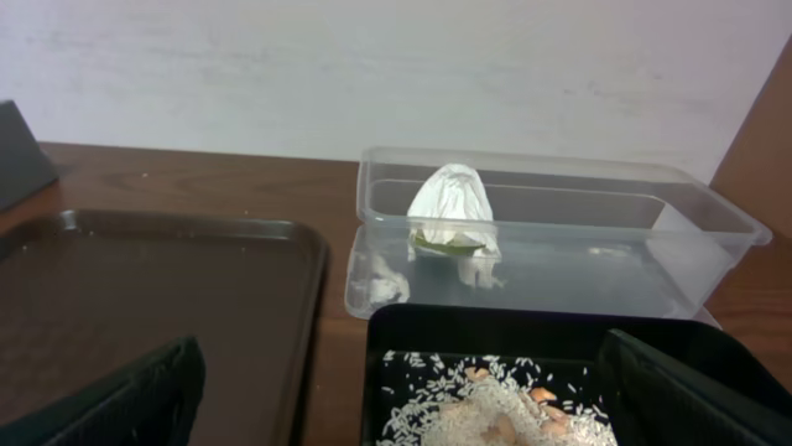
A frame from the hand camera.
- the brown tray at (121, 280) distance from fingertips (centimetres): 34.4
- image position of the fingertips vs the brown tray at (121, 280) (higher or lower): lower
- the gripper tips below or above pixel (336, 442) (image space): above
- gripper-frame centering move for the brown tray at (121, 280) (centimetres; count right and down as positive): (-23.6, 11.9)
